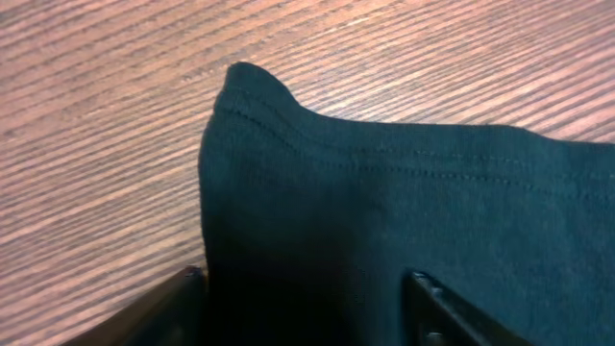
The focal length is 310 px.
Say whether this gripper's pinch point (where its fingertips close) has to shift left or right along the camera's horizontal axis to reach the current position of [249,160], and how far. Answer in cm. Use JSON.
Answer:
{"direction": "left", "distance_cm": 2.1}

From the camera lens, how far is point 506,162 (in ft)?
0.374

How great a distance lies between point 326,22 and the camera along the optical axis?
13.5cm

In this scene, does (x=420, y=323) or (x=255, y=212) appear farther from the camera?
(x=255, y=212)

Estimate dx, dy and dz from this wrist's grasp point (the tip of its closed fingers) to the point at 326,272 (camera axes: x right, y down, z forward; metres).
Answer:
(0.007, 0.000, 0.013)

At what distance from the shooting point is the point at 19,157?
0.118 m

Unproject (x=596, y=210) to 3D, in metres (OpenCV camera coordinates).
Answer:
(0.103, 0.013, 0.111)

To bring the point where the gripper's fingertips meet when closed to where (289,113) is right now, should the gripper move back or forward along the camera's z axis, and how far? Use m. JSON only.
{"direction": "forward", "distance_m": 0.024}

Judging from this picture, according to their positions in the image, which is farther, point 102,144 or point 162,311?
point 102,144

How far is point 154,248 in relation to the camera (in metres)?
0.108

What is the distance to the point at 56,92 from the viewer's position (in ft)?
0.413

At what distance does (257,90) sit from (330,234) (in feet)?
0.202

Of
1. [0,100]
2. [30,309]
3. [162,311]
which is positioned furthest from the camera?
[0,100]

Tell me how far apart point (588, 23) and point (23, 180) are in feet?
0.780

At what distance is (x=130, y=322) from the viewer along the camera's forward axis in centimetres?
6.0

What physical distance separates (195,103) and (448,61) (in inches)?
4.12

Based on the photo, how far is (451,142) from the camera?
11.6 cm

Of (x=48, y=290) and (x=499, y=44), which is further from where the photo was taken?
(x=499, y=44)

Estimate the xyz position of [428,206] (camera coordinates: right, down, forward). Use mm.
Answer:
(43, 11, 112)

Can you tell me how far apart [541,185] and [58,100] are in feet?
0.622

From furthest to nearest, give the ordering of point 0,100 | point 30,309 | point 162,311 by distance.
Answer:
point 0,100 > point 30,309 > point 162,311

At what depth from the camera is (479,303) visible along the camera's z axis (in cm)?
10.8

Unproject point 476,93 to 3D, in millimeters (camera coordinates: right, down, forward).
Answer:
(67, -32, 124)

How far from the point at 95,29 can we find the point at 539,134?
189mm

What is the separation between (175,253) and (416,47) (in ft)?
0.407

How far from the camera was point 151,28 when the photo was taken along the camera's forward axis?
13.5 cm

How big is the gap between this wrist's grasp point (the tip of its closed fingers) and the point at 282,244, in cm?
1.9
